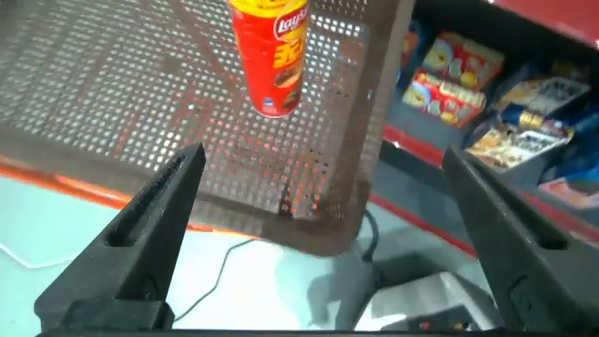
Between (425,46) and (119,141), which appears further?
(425,46)

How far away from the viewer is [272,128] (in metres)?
0.36

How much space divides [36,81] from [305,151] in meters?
0.34

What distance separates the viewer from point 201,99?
1.218 feet

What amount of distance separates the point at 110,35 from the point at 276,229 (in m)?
0.33

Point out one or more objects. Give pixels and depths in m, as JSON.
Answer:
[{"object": "can", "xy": [271, 56], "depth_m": 0.246}]

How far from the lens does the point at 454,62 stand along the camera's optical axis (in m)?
0.61

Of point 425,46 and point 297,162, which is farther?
point 425,46

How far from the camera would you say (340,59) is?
0.38m

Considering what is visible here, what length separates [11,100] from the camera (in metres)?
0.37

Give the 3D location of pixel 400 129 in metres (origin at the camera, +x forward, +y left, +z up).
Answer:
(0.636, -0.207, 0.086)

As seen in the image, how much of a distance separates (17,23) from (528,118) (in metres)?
0.73

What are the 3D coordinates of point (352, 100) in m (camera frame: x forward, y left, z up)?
(0.370, -0.063, 0.085)

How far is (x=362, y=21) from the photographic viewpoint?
0.39 metres

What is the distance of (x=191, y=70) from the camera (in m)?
0.38

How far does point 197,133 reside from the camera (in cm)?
36.3
